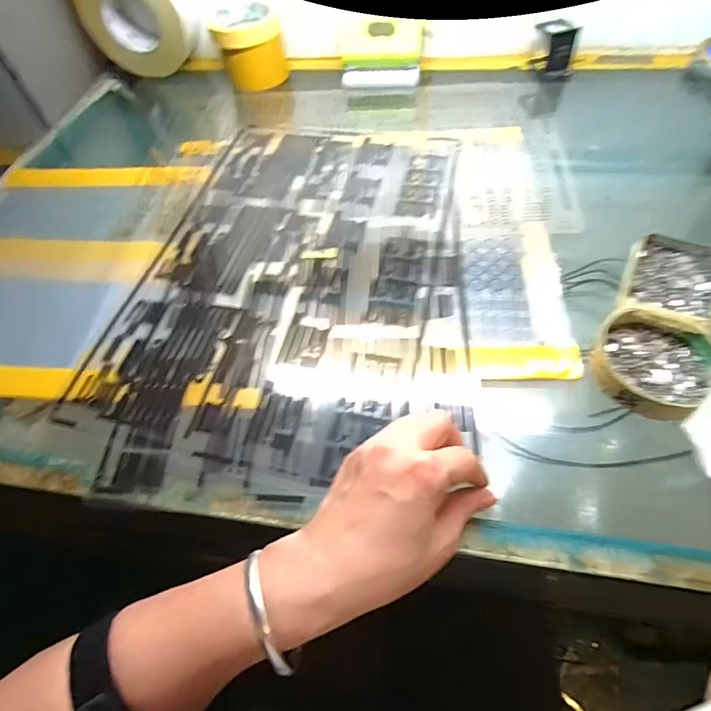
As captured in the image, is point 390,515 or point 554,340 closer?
point 390,515

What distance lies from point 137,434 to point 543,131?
1.706 feet

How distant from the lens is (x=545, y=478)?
0.635 meters

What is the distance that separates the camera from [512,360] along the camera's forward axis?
0.342m

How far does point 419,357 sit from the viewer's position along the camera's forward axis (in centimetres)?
34.8

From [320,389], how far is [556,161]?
0.358 meters

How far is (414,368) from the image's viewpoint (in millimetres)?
342

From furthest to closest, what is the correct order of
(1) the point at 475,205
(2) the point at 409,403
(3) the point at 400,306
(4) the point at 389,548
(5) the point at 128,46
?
(5) the point at 128,46 > (1) the point at 475,205 > (3) the point at 400,306 > (2) the point at 409,403 > (4) the point at 389,548

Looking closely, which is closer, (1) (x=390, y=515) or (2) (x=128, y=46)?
(1) (x=390, y=515)

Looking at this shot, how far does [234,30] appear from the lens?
57.0 cm

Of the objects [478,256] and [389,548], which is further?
[478,256]

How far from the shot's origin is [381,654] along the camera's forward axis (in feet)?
1.376

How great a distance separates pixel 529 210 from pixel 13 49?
969 millimetres

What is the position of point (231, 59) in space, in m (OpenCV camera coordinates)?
(-0.168, -0.401, 0.596)

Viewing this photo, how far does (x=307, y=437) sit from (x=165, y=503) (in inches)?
4.19

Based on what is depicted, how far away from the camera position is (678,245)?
0.387m

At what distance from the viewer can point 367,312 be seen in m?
0.376

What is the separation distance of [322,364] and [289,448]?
0.237 ft

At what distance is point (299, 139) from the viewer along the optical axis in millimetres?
531

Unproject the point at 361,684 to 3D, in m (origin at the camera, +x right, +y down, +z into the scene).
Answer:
(0.006, 0.298, 0.405)

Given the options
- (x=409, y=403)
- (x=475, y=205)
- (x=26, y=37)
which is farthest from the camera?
(x=26, y=37)

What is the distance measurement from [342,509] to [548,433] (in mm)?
492

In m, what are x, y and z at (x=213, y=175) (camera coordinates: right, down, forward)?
(-0.161, -0.204, 0.499)
